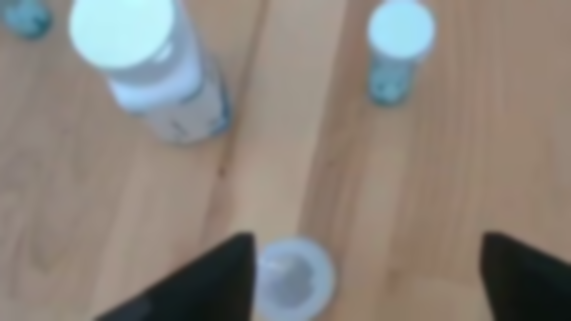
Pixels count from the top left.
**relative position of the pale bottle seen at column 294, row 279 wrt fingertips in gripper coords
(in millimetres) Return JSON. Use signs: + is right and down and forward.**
{"right_mm": -21, "down_mm": 39, "forward_mm": 50}

